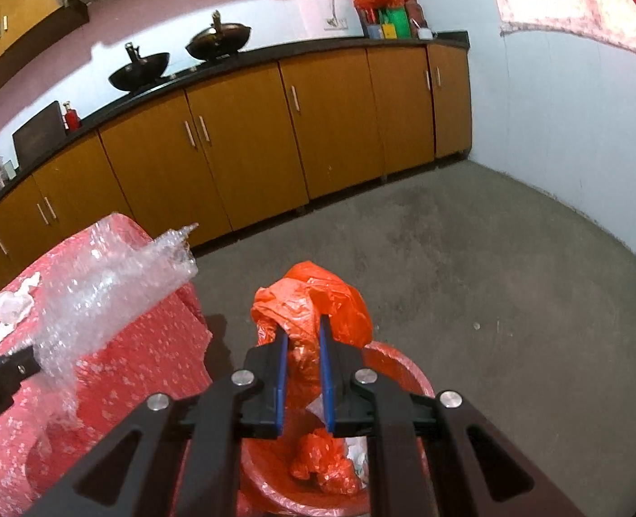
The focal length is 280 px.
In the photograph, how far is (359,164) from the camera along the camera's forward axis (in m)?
1.28

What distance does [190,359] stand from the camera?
0.48 m

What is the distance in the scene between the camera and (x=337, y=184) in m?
1.29

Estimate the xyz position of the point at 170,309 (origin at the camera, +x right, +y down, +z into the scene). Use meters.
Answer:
(-0.313, 0.109, 0.528)

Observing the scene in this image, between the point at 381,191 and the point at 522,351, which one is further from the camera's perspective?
the point at 381,191

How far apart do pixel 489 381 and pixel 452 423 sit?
67.6cm

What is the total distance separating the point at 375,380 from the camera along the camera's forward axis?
0.08m

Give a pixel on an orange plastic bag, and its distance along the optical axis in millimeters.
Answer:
[318,300], 121 millimeters

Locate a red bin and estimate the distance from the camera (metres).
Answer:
(400,368), 0.379 metres

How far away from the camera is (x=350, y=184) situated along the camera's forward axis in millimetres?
1318

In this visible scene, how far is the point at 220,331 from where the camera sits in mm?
842

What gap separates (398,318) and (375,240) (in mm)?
385

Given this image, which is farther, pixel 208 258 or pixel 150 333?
pixel 208 258

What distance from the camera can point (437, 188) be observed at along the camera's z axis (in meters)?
1.31

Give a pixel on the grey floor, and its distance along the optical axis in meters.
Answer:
(508, 300), 0.709 meters

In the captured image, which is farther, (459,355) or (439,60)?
(439,60)

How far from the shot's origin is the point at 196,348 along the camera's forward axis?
23.11 inches

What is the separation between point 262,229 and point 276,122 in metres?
0.50

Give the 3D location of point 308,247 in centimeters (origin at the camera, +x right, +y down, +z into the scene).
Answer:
(-3.6, -4.5, 110.7)

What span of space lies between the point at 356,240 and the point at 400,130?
0.66m
